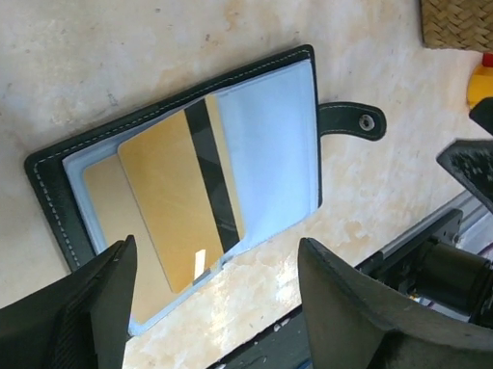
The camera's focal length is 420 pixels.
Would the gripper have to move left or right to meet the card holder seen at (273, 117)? Looks like right.
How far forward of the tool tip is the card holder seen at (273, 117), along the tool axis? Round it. Roughly 0.09 metres.
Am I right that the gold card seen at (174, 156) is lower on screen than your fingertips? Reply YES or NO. NO.
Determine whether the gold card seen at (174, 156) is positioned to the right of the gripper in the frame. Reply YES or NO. NO
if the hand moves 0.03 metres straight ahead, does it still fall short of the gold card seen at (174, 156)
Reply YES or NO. YES
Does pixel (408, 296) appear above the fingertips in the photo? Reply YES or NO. NO.
